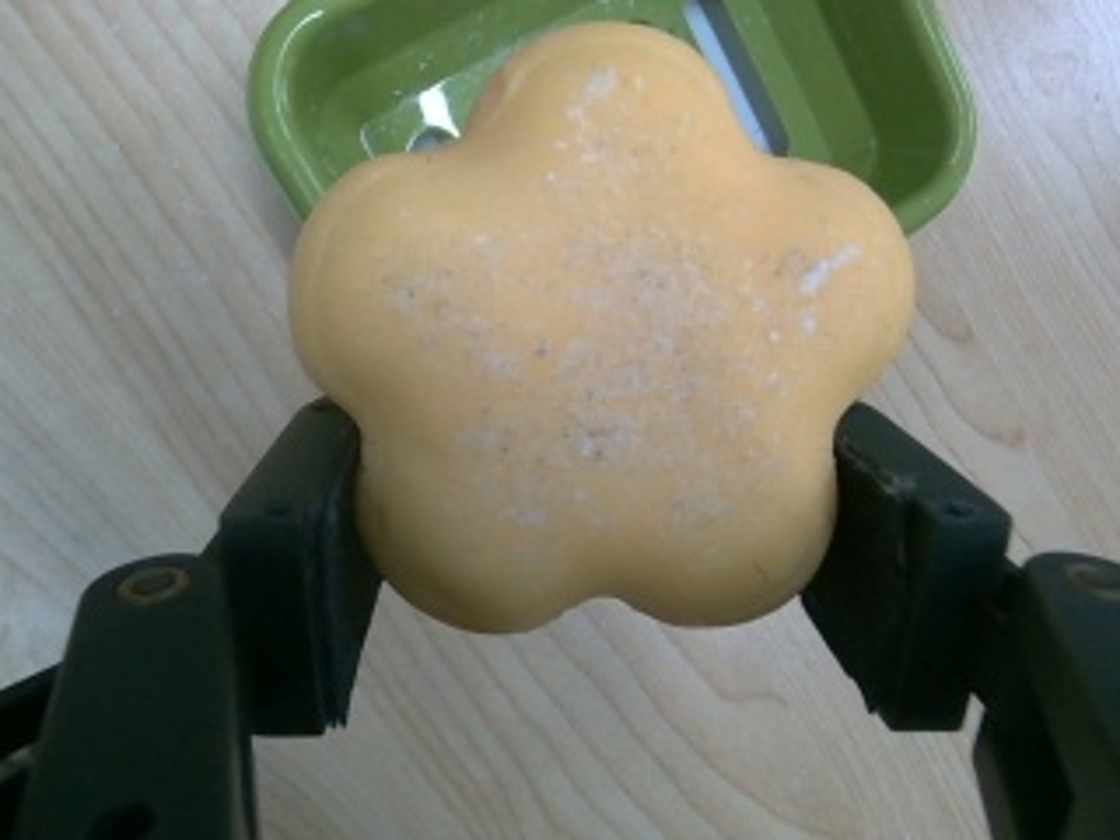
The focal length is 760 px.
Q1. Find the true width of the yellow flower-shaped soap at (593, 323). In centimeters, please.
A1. About 6.0 centimeters

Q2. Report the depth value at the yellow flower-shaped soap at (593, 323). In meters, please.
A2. About 0.070 meters

